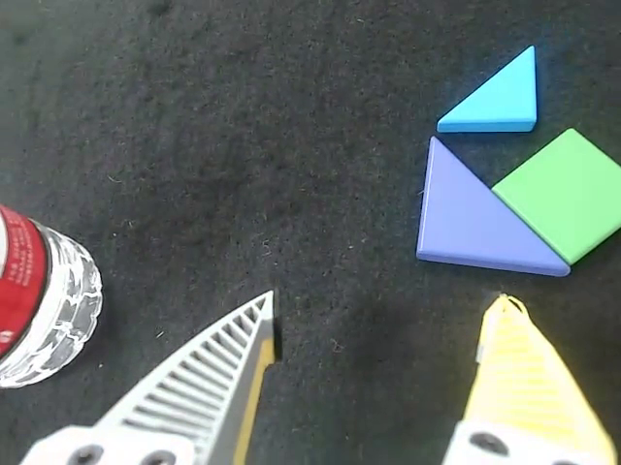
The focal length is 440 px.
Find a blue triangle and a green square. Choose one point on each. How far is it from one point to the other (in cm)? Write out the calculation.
Blue triangle: pixel (500, 97), depth ≈ 16.2 cm
Green square: pixel (563, 194), depth ≈ 14.4 cm
Gap across the image ≈ 3.9 cm
Depth gap = 16.2 - 14.4 = 1.8 cm
Distance = √(gap across the image² + depth gap²) = √(3.9² + 1.8²) = 4.3 cm
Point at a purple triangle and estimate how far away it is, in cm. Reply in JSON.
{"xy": [466, 228], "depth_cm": 14.7}
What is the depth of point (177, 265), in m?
0.18
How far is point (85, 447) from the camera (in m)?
0.07
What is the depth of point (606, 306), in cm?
13.9
